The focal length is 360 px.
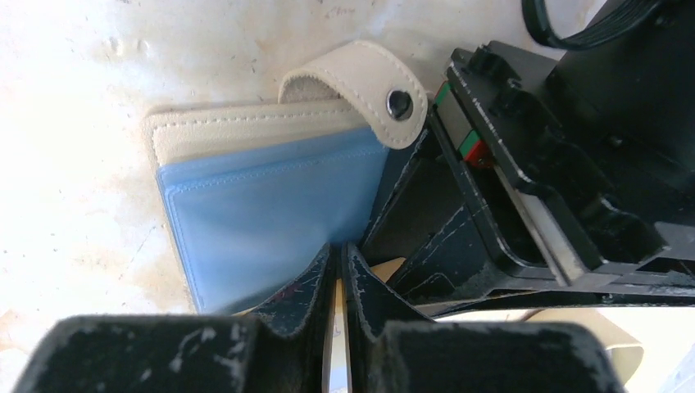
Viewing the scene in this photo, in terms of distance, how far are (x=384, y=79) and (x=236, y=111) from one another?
0.049 meters

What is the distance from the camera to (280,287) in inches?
5.90

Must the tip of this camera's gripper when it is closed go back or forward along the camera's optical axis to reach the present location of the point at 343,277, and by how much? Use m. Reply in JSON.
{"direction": "back", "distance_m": 0.048}

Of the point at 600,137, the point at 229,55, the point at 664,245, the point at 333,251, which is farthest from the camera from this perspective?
the point at 333,251

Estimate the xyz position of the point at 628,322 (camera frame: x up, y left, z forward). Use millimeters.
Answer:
(-117, -265, 331)

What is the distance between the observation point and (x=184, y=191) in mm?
110

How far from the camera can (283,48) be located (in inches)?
4.36

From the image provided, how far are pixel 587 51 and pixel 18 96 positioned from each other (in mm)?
147

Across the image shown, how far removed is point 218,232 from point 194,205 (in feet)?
0.046

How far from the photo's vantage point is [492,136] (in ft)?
0.270

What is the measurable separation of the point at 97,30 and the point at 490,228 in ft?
0.365

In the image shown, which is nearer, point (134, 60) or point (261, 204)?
point (134, 60)

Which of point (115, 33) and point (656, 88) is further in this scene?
point (115, 33)

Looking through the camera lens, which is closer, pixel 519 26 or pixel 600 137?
pixel 600 137

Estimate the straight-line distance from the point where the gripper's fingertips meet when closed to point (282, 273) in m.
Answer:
0.025

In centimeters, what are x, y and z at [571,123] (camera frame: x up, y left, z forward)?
(1.8, -5.4, 8.4)

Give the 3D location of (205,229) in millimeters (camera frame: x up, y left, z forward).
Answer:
(-10, 48, 120)

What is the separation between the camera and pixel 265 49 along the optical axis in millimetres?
109

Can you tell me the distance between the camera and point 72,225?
0.365 ft

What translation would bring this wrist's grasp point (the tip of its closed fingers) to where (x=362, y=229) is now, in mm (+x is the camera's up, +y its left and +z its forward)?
(7, -10, 4)

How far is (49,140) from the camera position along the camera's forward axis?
0.324ft

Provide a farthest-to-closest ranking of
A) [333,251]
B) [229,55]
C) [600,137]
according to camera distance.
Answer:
[333,251] → [229,55] → [600,137]

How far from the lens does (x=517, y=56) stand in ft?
0.357

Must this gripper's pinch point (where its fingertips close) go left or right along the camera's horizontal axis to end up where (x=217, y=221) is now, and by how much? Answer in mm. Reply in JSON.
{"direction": "left", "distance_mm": 40}

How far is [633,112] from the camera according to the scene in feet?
0.255

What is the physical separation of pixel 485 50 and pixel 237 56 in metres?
0.074
